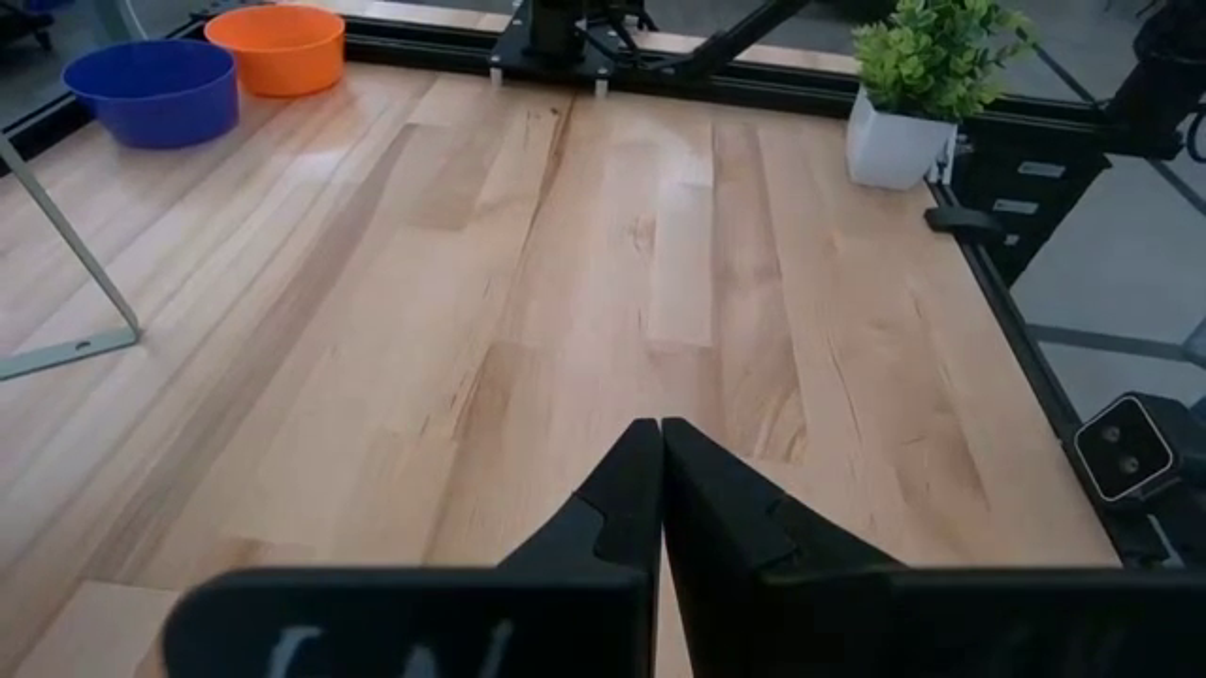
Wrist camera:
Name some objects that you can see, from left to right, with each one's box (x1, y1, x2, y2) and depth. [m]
- metal bracket: [0, 134, 139, 380], 0.348 m
- blue plastic bowl: [62, 40, 237, 149], 0.537 m
- orange plastic bowl: [205, 6, 345, 98], 0.545 m
- potted green plant: [846, 0, 1031, 190], 0.461 m
- black drawer cabinet: [952, 145, 1110, 284], 0.680 m
- black camera: [1074, 392, 1206, 508], 0.303 m

